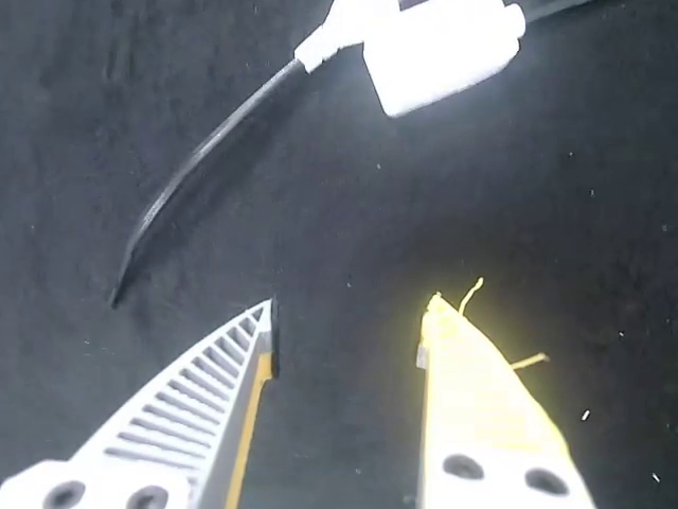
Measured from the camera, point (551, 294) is 187 millimeters away.
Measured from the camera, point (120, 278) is 201 millimeters away.
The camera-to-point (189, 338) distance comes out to 199 millimeters.
